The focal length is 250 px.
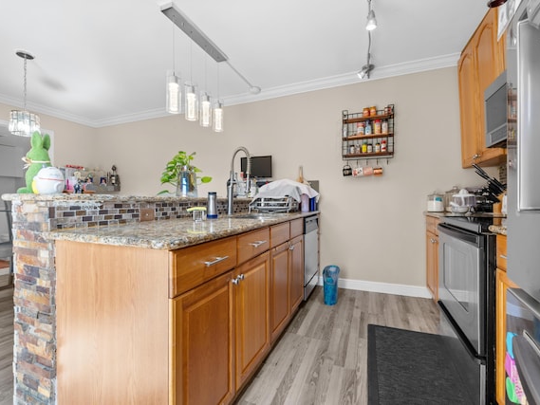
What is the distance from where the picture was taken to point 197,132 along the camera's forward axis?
13.1ft

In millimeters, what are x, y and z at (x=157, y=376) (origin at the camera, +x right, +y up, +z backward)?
(-395, -607, -883)

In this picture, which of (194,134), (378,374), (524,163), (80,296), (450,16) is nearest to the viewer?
(524,163)

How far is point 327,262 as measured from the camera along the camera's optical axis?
3125 millimetres

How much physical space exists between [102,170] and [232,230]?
469cm

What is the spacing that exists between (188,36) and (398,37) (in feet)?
6.35

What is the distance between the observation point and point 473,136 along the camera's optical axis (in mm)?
2258

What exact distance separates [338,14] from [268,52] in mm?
776

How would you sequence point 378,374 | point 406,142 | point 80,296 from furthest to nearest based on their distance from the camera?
point 406,142 > point 378,374 > point 80,296

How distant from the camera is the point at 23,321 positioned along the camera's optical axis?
1233 millimetres

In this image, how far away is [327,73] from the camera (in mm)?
2994

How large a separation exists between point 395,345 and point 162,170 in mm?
3996

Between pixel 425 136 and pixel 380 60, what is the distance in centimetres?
95

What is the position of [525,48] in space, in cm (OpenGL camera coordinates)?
(48, 29, -48)

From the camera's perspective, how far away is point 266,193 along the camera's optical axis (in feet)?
9.14

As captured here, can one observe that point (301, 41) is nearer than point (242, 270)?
No

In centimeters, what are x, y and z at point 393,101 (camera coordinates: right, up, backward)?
(140, 115, -287)

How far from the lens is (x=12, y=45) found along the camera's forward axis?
2.45 metres

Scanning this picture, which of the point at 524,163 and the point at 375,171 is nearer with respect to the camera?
the point at 524,163

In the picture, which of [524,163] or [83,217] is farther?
[83,217]

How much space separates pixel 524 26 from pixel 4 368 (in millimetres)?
2824

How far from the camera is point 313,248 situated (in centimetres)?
281

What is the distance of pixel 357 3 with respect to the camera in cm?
194
